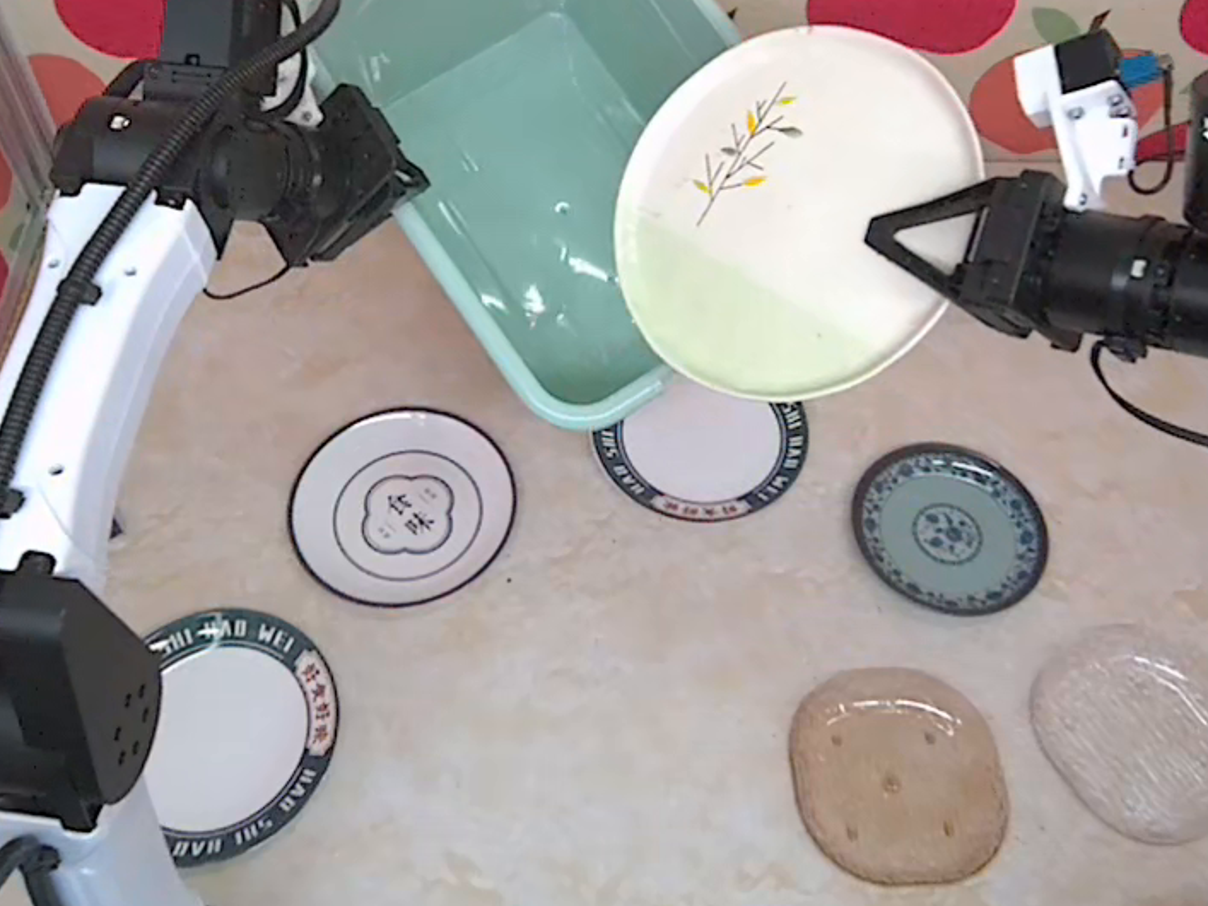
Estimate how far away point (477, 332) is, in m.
0.78
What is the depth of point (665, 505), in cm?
99.0
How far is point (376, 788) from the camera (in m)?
0.86
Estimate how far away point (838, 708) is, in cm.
89.6
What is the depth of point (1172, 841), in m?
0.83
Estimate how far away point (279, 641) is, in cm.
91.9
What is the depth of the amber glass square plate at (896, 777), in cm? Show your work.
Opposite edges: (788, 777), (1005, 777)
True span ~ 14.9 cm
Span in pixels = 1005 - 788 = 217 px
Focal length ~ 1250 px
Depth = focal length * true span / span in pixels = 1250 * 14.9 / 217 = 85.8 cm
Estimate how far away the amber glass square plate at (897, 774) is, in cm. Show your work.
Opposite edges: (897, 665), (897, 882)
True span ~ 14.1 cm
Span in pixels = 882 - 665 = 217 px
Depth = focal length * true span / span in pixels = 1250 * 14.1 / 217 = 81.2 cm
